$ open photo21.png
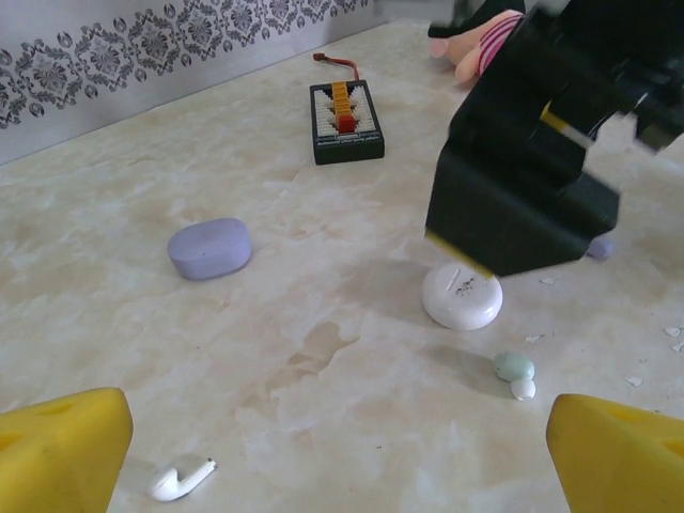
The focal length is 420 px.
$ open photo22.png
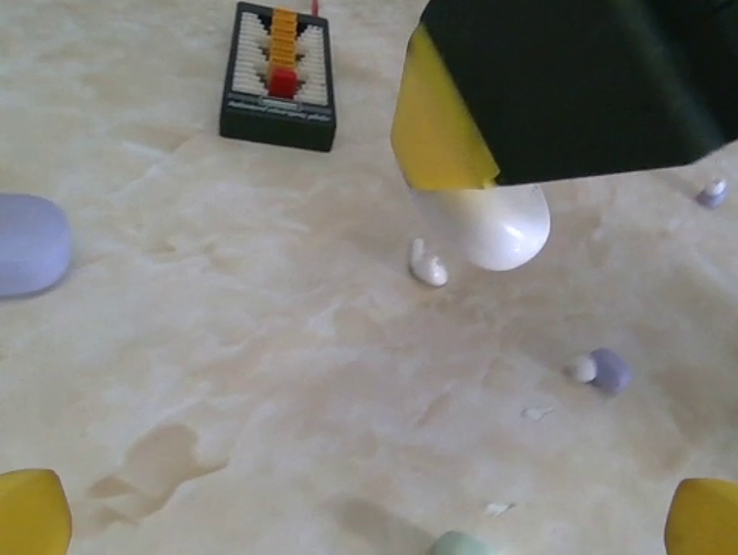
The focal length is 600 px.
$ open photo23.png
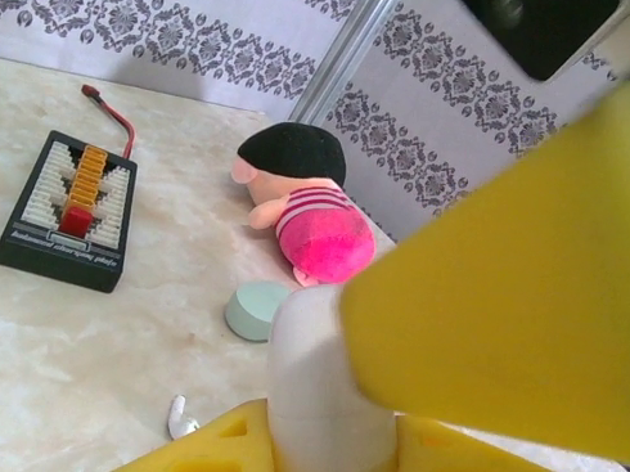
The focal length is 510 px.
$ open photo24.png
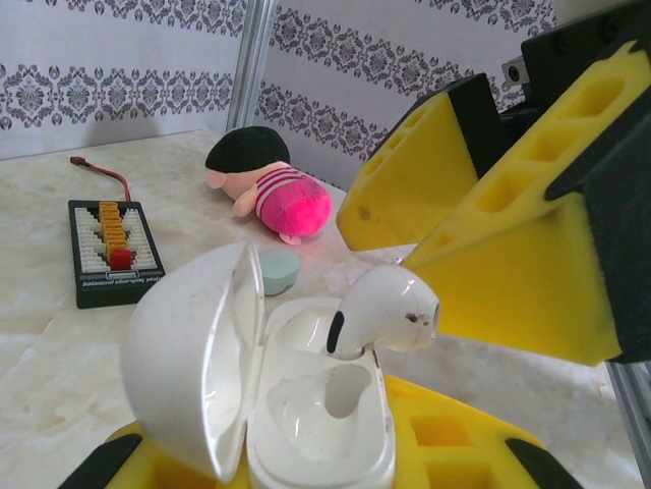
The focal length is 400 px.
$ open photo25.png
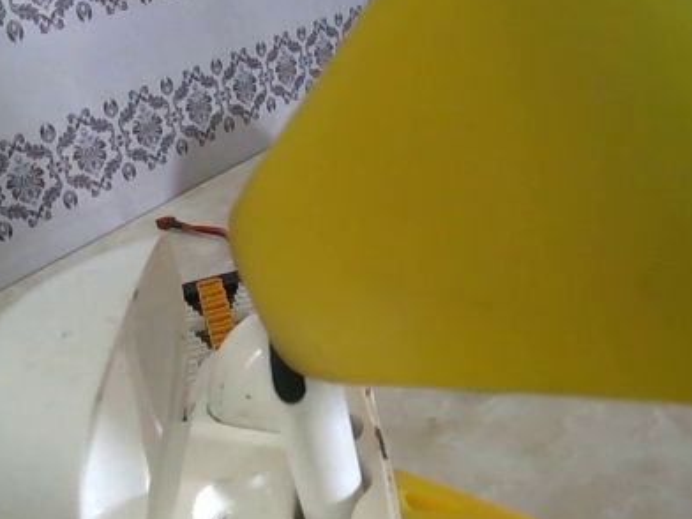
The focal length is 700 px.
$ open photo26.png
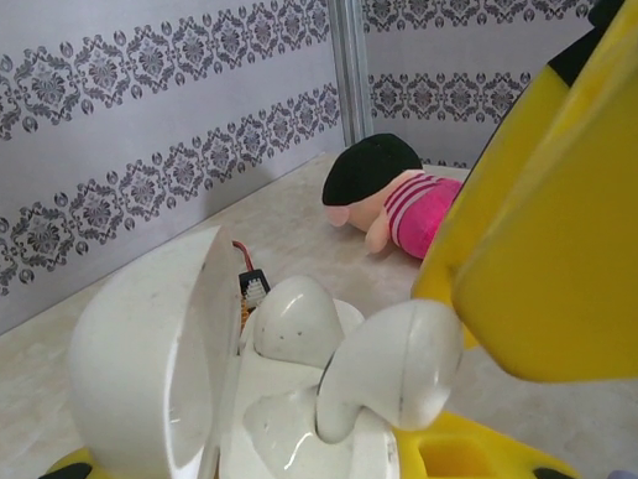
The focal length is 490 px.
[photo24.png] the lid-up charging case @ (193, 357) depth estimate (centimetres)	5.1
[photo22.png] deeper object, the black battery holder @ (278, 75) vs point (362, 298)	black battery holder @ (278, 75)
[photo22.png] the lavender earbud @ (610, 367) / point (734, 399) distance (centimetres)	7.8
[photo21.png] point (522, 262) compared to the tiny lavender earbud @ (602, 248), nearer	point (522, 262)
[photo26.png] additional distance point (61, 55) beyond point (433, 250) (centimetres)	34.8
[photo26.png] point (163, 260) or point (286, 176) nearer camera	point (163, 260)
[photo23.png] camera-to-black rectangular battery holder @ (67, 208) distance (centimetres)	32.5
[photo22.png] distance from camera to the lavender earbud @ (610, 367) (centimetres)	27.9
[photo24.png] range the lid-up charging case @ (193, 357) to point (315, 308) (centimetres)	3.3
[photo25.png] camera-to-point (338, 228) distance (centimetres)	4.7
